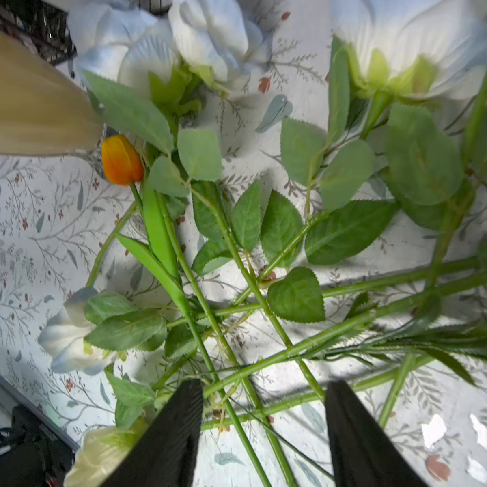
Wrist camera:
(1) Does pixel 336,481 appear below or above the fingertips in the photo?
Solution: below
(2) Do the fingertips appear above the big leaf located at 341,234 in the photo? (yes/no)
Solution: no
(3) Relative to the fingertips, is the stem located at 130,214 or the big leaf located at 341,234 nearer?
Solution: big leaf
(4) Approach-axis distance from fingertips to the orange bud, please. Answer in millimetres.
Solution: 179
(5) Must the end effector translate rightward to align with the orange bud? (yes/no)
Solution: no
